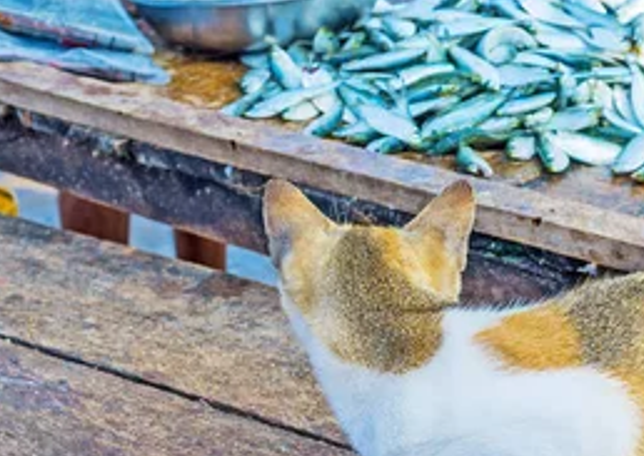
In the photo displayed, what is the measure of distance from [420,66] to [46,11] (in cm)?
101

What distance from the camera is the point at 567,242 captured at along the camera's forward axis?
8.57 ft

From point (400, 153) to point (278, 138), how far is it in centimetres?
28

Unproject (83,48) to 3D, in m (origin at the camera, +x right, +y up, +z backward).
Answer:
(-0.61, 0.46, -3.74)

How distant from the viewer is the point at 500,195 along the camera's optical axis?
277cm

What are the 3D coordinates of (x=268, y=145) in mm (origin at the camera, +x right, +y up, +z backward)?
(-113, 176, -3059)

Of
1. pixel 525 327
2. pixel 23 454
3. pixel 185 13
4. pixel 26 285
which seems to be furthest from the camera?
pixel 185 13

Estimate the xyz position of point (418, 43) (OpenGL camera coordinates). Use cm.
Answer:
(24, 47, -361)

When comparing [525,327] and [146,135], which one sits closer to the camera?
[525,327]

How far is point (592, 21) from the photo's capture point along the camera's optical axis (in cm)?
374

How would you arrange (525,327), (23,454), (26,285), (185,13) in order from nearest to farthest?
(525,327)
(23,454)
(26,285)
(185,13)

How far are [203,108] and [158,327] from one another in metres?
0.78

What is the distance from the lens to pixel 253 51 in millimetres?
3785

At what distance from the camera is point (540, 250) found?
2.68 m

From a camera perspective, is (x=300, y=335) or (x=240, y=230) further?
(x=240, y=230)

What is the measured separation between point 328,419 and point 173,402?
27 centimetres

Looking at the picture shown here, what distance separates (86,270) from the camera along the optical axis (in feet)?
9.84

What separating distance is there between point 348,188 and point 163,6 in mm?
1059

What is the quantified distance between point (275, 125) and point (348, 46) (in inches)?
20.4

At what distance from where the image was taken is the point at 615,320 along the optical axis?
1910 millimetres

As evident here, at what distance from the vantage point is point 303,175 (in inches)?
119

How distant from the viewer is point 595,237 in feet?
8.42
